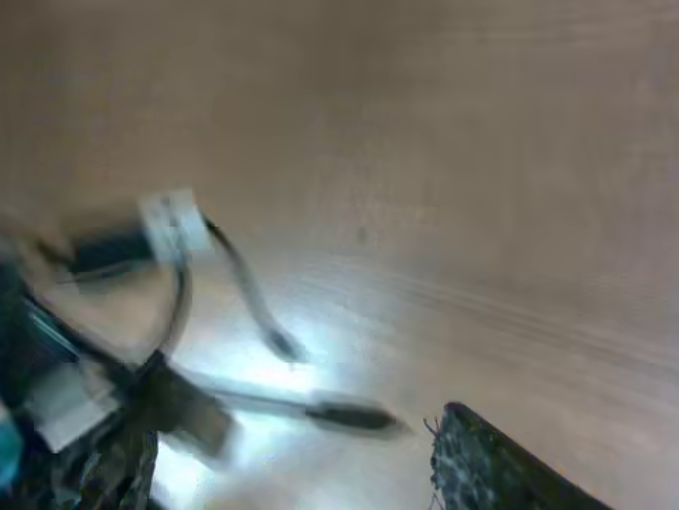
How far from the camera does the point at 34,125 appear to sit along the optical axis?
0.631m

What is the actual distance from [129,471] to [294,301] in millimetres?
290

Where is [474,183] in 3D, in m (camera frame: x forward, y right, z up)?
(0.274, 0.078, 0.042)

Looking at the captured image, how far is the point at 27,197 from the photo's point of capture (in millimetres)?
675

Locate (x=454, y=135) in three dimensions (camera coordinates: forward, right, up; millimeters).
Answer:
(277, 68, 71)

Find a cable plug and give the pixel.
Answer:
(348, 415)

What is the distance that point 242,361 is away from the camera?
41.4cm

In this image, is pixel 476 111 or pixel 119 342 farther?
pixel 119 342

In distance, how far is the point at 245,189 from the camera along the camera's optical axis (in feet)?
1.265

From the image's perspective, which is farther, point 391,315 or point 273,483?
point 273,483

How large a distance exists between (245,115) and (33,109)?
1.491ft

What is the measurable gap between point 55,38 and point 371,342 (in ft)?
1.867

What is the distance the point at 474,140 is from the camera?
0.271 m

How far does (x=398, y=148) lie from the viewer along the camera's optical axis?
0.984 ft

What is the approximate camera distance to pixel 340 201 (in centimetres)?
33.1

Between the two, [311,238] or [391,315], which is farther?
[311,238]

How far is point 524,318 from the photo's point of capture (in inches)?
10.50

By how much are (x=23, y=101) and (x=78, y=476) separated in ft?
2.547
